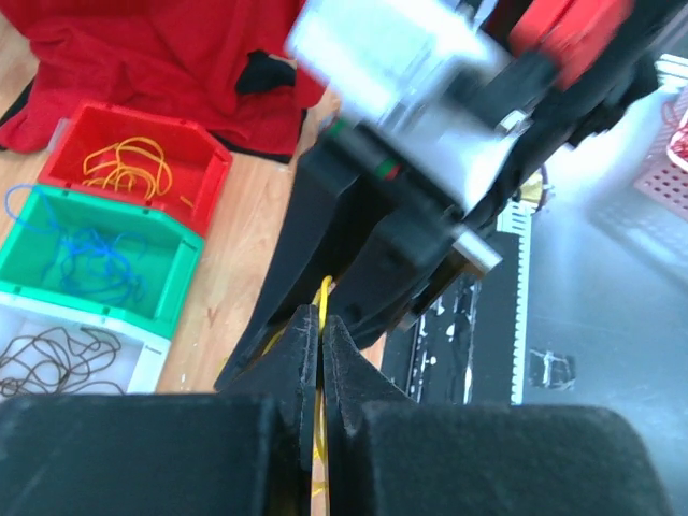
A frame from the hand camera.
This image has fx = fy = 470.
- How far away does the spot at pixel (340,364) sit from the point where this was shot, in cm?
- 9.7 centimeters
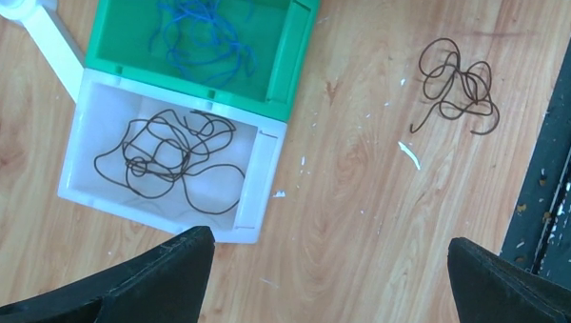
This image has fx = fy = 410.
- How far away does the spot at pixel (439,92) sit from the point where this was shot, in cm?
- 38.9 centimeters
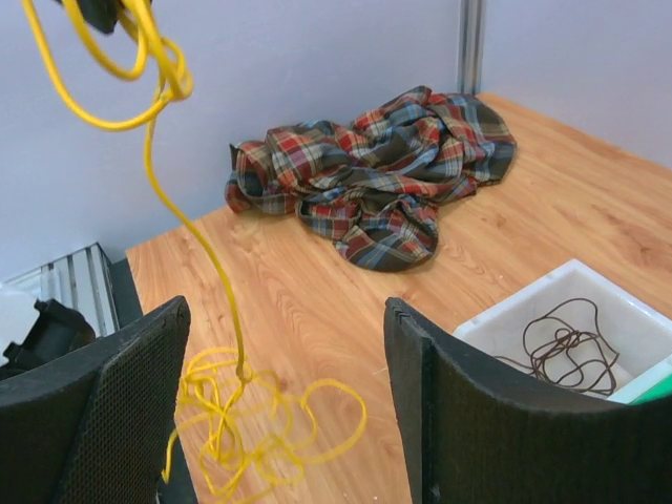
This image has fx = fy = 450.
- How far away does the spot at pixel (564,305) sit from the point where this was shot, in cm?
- 44.0 centimeters
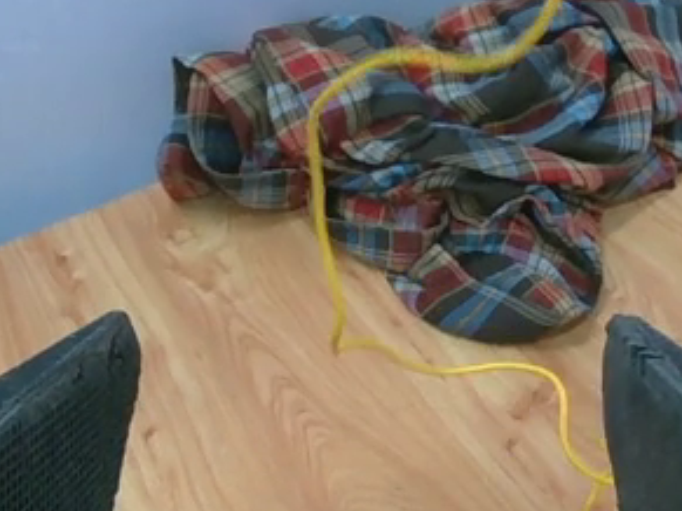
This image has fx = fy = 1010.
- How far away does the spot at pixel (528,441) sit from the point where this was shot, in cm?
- 56.2 centimeters
